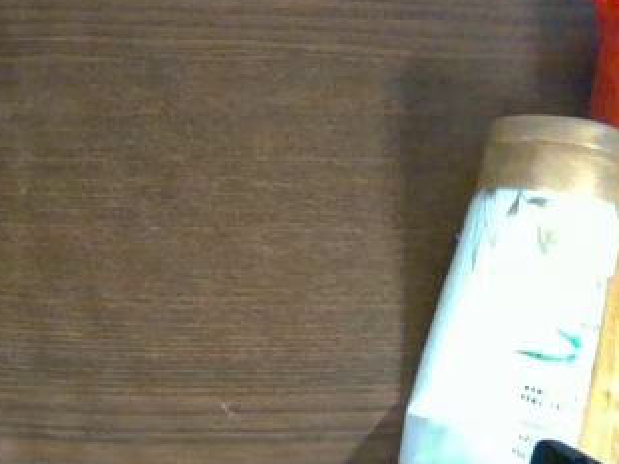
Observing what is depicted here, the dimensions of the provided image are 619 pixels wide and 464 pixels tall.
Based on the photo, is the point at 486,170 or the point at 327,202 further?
the point at 327,202

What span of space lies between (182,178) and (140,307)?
0.058m

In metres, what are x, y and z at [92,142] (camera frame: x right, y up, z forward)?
(-0.094, 0.039, 0.270)

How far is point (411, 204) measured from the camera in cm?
28.1

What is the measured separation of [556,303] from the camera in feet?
0.791

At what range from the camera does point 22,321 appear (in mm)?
257

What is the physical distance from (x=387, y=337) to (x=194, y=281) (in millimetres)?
83

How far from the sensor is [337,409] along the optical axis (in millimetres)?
267

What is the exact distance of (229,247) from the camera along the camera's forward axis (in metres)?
0.271

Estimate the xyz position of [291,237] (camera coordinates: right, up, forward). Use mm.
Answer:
(-8, -3, 274)

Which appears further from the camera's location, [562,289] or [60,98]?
[60,98]

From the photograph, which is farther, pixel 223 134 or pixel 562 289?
pixel 223 134

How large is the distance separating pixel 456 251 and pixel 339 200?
0.169 feet

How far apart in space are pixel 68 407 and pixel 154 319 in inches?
2.01

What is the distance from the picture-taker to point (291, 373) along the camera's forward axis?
0.876ft

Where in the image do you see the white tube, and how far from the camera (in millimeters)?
(508, 371), 242 millimeters

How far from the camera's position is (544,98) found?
0.293 meters

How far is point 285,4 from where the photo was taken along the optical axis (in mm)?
286
